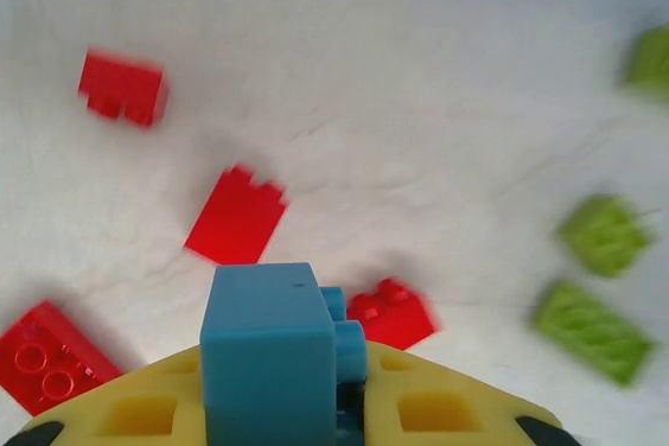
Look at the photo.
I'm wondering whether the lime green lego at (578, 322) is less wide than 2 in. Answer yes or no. Yes.
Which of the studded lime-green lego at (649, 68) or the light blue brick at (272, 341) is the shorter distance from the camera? The light blue brick.
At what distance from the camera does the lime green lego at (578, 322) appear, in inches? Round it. 10 in.
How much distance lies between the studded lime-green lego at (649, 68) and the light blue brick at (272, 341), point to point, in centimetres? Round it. 27 cm.
